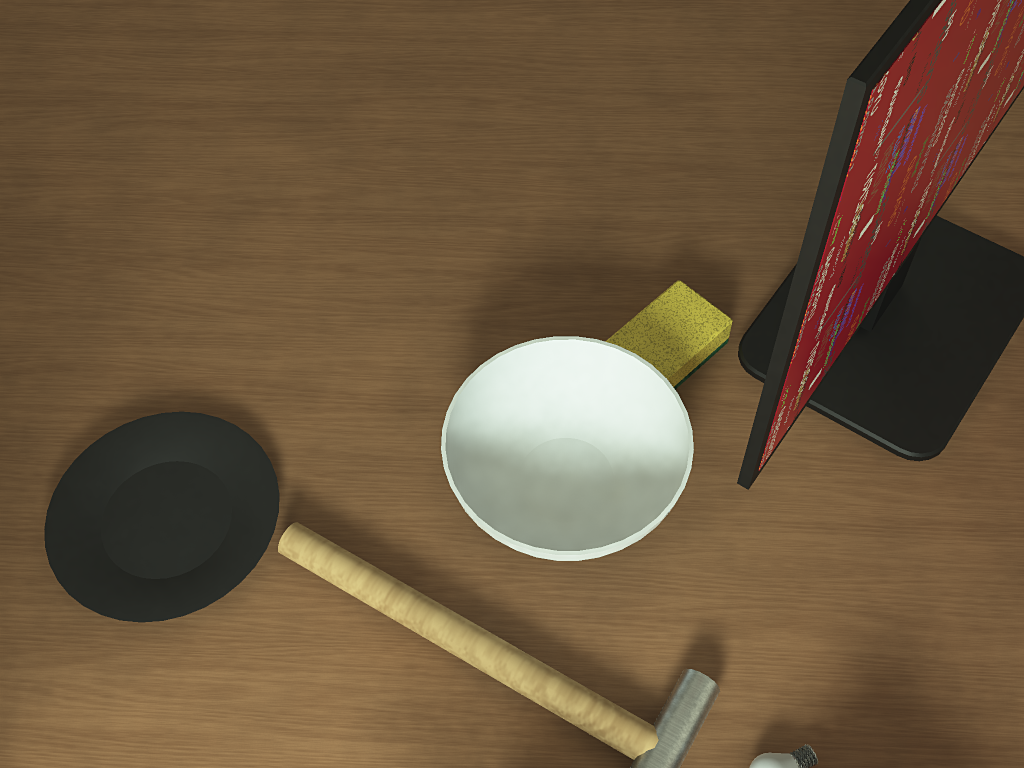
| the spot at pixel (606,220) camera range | 1.03 m |
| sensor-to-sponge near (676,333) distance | 0.93 m |
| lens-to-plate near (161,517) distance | 0.89 m |
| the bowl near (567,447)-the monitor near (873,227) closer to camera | the monitor |
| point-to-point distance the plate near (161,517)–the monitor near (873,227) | 0.53 m |
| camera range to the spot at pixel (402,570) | 0.86 m |
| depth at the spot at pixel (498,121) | 1.09 m |
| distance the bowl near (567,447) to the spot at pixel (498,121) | 0.34 m |
